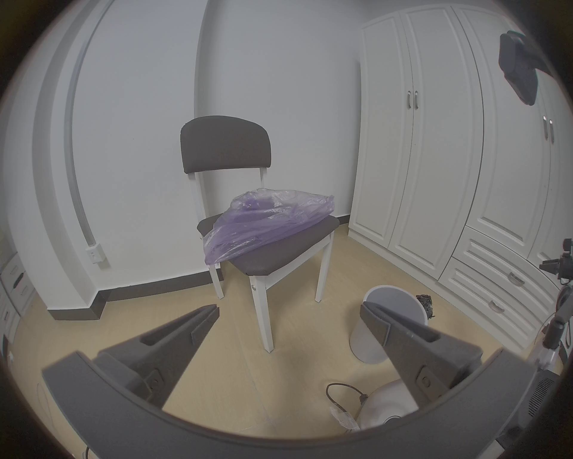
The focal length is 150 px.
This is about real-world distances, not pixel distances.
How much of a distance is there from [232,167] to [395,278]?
1.090 metres

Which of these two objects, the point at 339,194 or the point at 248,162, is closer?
the point at 248,162

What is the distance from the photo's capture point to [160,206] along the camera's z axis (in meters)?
0.557

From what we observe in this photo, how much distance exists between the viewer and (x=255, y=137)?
0.588 metres

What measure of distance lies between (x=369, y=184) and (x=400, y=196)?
0.251 metres

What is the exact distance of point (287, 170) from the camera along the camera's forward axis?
1.042m

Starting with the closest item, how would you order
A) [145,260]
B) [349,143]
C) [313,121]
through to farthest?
[145,260]
[313,121]
[349,143]

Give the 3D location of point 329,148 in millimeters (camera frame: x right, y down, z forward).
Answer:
(344, -646, 1101)

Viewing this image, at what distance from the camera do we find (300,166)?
1068 mm

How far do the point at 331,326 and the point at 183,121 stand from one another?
105.7 centimetres

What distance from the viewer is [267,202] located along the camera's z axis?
0.538 meters

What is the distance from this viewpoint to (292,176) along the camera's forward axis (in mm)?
1073

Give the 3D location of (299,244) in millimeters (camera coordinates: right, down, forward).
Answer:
(33, 32, 369)

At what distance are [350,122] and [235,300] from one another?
152.5cm

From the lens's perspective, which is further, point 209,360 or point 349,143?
point 349,143

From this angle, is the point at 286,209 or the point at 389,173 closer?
the point at 286,209

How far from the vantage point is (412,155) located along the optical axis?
66.7 centimetres

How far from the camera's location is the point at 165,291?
2.285 ft

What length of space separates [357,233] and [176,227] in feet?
4.115

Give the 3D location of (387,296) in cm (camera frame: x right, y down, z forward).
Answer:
(37.9, 24.2, 48.4)

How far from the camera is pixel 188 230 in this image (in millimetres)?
655

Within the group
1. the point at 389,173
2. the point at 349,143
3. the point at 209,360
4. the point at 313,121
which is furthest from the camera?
the point at 349,143

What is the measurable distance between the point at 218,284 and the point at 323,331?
520mm
